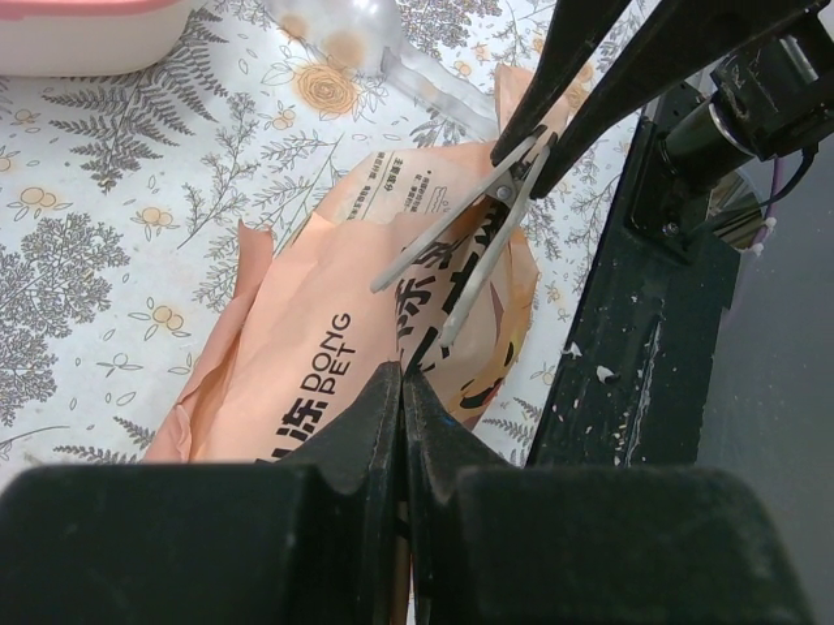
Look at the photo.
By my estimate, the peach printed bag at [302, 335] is 18.0 centimetres from the camera.
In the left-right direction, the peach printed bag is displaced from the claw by 3.5 centimetres to the left.
